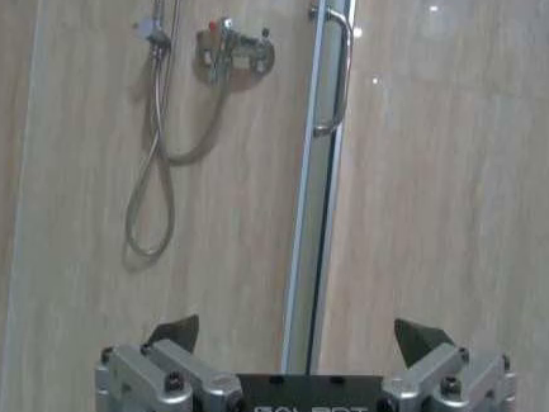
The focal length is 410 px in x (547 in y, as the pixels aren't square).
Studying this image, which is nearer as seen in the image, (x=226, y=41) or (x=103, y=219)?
(x=226, y=41)

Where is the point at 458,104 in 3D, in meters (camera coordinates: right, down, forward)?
(0.477, -0.199, 1.065)

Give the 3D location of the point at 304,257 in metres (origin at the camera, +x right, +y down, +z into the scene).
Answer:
(0.052, 0.064, 0.704)

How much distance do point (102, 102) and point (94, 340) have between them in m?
0.489

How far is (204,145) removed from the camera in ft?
3.663

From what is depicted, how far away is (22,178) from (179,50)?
514mm

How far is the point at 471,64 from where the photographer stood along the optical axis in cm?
106.1

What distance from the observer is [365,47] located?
1082mm

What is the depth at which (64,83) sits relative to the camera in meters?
1.143

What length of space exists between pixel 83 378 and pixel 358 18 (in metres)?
1.026

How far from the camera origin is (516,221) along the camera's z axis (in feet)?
3.461

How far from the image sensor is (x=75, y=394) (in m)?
1.148

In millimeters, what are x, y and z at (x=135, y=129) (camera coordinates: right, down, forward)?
(-379, -158, 1130)

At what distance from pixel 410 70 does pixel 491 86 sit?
20.9cm

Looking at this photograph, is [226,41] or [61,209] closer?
[226,41]

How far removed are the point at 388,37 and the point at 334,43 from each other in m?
0.459

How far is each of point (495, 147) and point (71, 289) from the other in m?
1.163

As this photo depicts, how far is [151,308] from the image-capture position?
3.708 ft

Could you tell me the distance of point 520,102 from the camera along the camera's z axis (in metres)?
1.052

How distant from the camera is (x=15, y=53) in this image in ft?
3.576
